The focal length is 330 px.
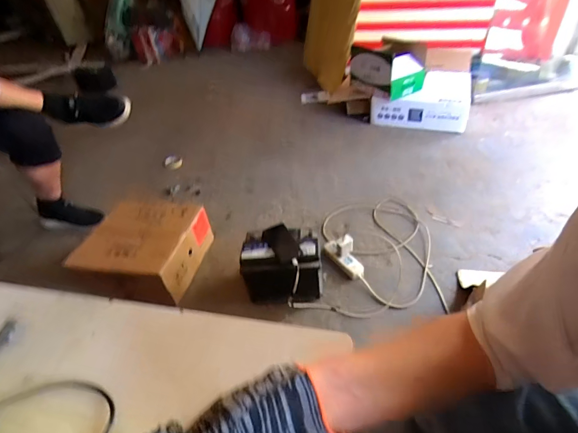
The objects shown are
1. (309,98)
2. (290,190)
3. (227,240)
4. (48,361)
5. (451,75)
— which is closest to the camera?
(48,361)

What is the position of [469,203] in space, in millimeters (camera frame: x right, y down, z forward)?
(737, -52, 1293)

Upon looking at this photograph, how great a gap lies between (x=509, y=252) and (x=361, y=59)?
1173mm

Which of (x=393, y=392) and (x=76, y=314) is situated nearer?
(x=393, y=392)

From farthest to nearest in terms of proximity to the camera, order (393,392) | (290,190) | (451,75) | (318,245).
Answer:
(451,75), (290,190), (318,245), (393,392)

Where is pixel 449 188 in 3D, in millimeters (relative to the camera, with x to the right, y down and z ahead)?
(695, -120, 1383)

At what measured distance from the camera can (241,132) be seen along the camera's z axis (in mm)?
1893

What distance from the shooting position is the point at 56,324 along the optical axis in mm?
571

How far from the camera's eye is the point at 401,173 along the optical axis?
5.090ft

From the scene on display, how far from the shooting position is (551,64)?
1885 mm

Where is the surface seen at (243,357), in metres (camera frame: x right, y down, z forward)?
(-0.064, 0.206, 0.494)

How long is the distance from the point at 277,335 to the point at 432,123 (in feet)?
5.109

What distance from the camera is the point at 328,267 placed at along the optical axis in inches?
44.13

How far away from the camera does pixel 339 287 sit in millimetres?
1065

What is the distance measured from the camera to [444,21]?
1.732m

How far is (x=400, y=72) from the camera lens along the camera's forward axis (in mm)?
1588

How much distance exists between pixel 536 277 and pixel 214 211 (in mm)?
1306

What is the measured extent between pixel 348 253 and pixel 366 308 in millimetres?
202

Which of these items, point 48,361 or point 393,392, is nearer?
point 393,392

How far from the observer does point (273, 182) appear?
60.69 inches

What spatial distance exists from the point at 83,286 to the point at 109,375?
4.068 feet

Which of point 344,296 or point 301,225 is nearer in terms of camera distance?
point 344,296

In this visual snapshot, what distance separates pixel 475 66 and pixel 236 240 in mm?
1653
